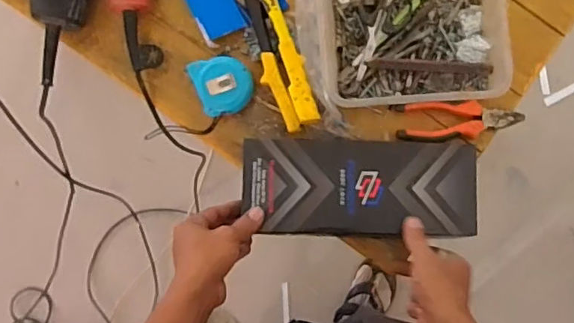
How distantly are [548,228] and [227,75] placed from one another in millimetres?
1126

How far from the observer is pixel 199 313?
1.767 feet

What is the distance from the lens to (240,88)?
0.681m

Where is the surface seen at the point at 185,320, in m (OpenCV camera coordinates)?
(-0.093, 0.149, 0.521)

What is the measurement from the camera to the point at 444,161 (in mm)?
649

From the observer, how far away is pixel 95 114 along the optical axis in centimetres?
133.6

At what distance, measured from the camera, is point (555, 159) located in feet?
4.647

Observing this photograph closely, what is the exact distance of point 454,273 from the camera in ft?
1.812

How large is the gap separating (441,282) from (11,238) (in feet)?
4.568

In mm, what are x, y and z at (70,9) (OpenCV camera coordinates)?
(-248, -176, 693)

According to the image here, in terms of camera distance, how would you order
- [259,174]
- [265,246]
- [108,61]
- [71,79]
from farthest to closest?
1. [265,246]
2. [71,79]
3. [108,61]
4. [259,174]

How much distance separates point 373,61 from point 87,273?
3.351ft

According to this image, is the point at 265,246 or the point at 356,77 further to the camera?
the point at 265,246

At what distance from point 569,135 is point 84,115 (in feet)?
4.030

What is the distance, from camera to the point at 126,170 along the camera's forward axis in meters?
1.377

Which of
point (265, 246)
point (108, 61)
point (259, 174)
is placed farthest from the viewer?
point (265, 246)

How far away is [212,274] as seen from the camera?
0.556 meters

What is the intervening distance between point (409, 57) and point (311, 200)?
0.217 metres

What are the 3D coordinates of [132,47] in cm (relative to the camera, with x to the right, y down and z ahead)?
(-18.2, -13.6, 70.2)

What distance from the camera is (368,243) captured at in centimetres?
66.7

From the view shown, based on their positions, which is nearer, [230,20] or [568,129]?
[230,20]

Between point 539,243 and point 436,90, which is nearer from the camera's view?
point 436,90

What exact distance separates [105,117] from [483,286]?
3.489 ft
